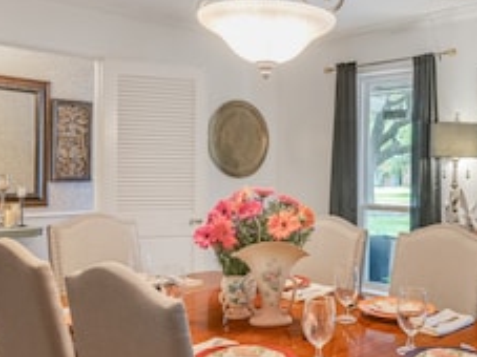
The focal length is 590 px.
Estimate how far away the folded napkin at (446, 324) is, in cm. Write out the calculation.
Opposite edges: (420, 332), (470, 315)
Real size ≈ 17.7 cm
Size in the image = √((470 − 420)² + (332 − 315)²) = 53 px
Distance = focal length × real size / size in the image = 590 × 17.7 / 53 = 197.0 cm
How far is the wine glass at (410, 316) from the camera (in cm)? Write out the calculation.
Opposite edges: (410, 286), (410, 350)
Real size ≈ 18.8 cm
Size in the image = 350 − 286 = 64 px
Distance = focal length × real size / size in the image = 590 × 18.8 / 64 = 173.3 cm
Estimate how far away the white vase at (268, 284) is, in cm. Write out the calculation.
Opposite edges: (272, 241), (272, 328)
Real size ≈ 28.7 cm
Size in the image = 328 − 241 = 87 px
Distance = focal length × real size / size in the image = 590 × 28.7 / 87 = 194.6 cm
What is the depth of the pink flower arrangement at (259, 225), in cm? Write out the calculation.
Opposite edges: (201, 248), (300, 201)
Real size ≈ 35.9 cm
Size in the image = √((300 − 201)² + (248 − 201)²) = 110 px
Distance = focal length × real size / size in the image = 590 × 35.9 / 110 = 192.6 cm
